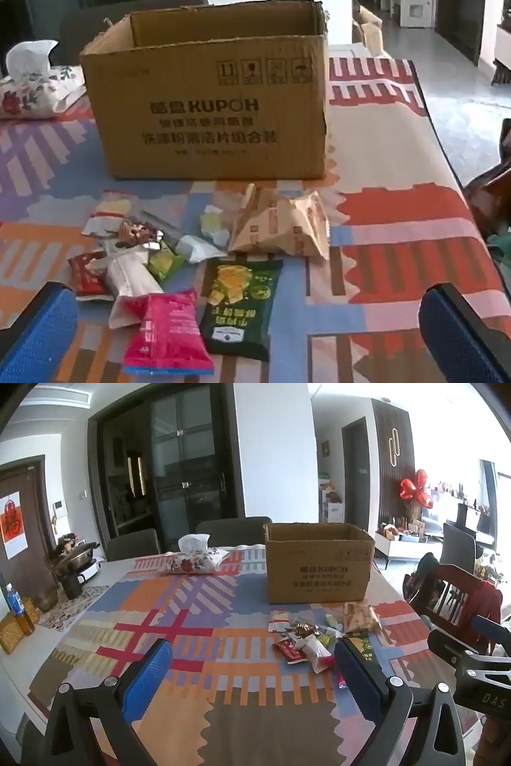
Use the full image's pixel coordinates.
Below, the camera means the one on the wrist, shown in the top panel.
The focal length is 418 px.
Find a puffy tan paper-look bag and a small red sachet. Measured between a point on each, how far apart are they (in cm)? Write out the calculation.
Puffy tan paper-look bag: at (284, 224), depth ≈ 32.1 cm
Small red sachet: at (84, 272), depth ≈ 30.5 cm
Offset in the image plane ≈ 16.2 cm
Depth offset = 32.1 - 30.5 = 1.6 cm
Total distance = √(offset in the image plane² + depth offset²) = √(16.2² + 1.6²) = 16.3 cm
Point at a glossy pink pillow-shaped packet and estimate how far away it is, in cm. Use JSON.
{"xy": [168, 332], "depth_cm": 24.4}
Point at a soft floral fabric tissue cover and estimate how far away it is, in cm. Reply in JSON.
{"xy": [27, 95], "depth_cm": 59.0}
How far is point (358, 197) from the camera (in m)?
0.383
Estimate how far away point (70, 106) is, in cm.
63.6
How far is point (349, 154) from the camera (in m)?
0.447
